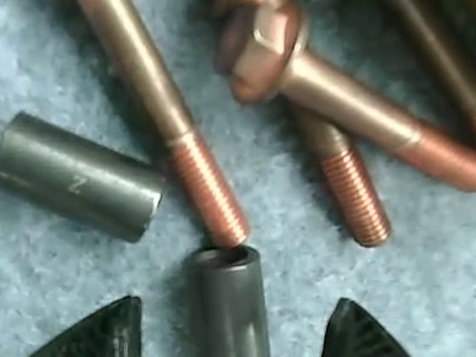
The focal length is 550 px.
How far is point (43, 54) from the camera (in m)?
0.120
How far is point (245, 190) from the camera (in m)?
0.133
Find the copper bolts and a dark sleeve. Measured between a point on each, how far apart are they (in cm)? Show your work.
Copper bolts: at (144, 74), depth ≈ 11.4 cm
Dark sleeve: at (231, 306), depth ≈ 12.2 cm
Offset in the image plane ≈ 5.3 cm
Depth offset = 12.2 − 11.4 = 0.8 cm
Total distance = √(offset in the image plane² + depth offset²) = √(5.3² + 0.8²) = 5.4 cm
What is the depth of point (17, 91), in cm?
12.2
